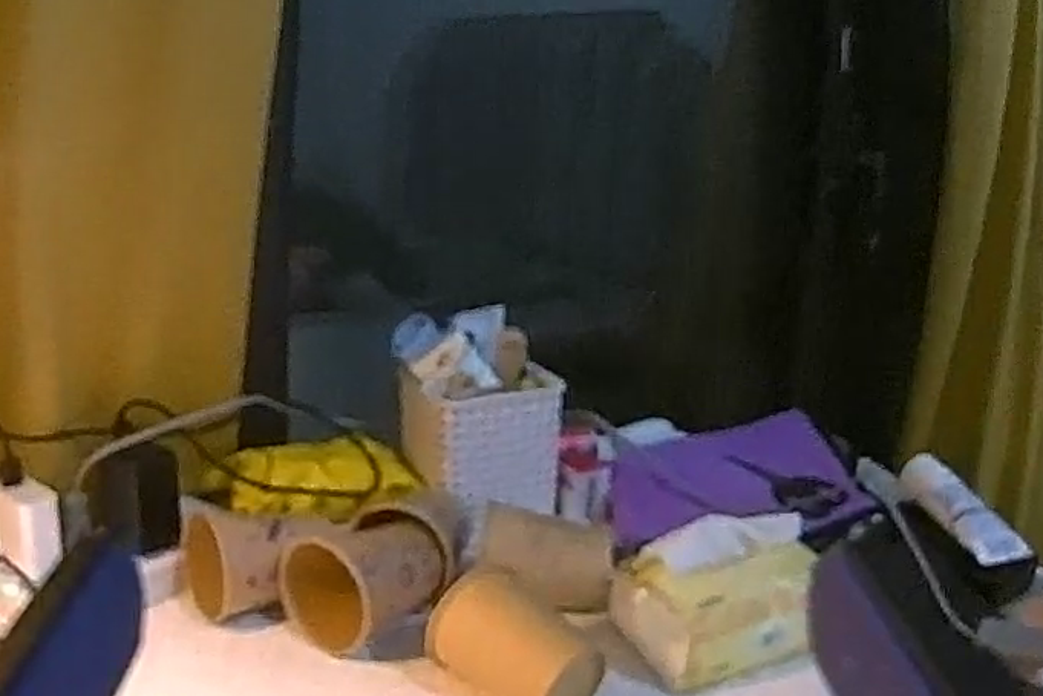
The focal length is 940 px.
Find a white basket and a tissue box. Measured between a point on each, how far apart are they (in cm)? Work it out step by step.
White basket: at (487, 448), depth ≈ 66.5 cm
Tissue box: at (725, 621), depth ≈ 49.0 cm
Difference across the image ≈ 14.9 cm
Depth difference = 66.5 - 49.0 = 17.5 cm
Distance = √(difference across the image² + depth difference²) = √(14.9² + 17.5²) = 23.0 cm
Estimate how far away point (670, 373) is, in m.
1.189
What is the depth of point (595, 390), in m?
1.093
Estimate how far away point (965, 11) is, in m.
1.021
